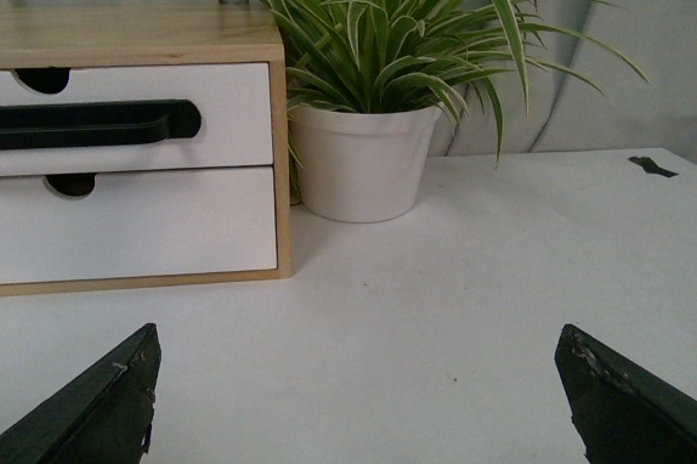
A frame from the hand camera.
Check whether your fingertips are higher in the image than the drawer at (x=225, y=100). No.
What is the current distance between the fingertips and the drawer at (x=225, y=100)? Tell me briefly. The gap is 28.9 cm.
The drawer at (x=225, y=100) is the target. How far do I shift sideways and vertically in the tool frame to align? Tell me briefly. Shift 7.1 cm left and 2.8 cm down.
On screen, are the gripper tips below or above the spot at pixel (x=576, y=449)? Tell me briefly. In the picture, the gripper tips are above the spot at pixel (x=576, y=449).
